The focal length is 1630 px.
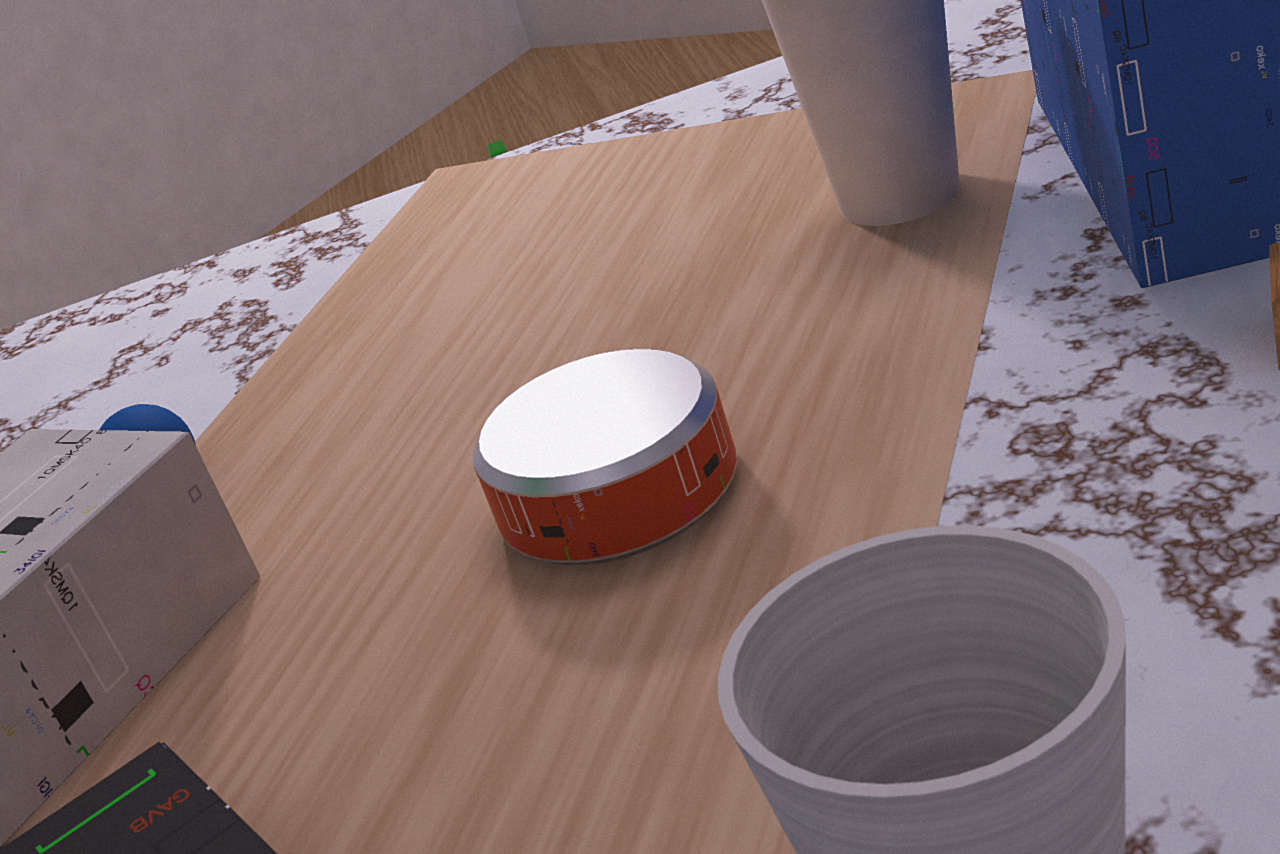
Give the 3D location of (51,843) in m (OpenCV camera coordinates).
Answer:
(-0.158, 0.112, 0.437)

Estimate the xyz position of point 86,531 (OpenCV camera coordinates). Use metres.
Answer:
(-0.174, 0.033, 0.513)

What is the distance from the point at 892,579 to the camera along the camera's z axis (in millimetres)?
345

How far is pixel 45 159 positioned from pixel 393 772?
2.890m

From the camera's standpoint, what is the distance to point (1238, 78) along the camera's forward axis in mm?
537

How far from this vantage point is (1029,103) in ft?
2.449

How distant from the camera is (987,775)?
277 mm

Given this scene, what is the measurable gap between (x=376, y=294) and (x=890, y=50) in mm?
277

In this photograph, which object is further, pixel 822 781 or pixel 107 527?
pixel 107 527

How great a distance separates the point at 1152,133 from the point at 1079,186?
0.113m

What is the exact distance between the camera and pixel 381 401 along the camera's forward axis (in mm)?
674

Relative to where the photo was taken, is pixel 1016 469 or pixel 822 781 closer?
pixel 822 781

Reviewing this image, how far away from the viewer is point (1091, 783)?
0.292m

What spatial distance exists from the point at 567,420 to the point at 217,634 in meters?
0.141

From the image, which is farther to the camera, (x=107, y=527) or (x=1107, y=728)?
(x=107, y=527)

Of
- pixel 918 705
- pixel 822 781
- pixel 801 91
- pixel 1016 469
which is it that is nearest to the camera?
pixel 822 781

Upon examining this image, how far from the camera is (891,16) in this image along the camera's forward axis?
626 mm

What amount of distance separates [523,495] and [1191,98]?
0.843 ft

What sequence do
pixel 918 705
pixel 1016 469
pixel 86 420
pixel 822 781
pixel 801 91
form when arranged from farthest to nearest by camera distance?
pixel 86 420
pixel 801 91
pixel 1016 469
pixel 918 705
pixel 822 781

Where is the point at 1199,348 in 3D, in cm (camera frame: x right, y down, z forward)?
(18.3, -2.6, 53.4)

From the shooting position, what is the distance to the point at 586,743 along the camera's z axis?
1.483 feet

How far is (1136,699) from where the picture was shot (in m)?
0.407

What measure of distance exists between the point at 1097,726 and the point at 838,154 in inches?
16.37
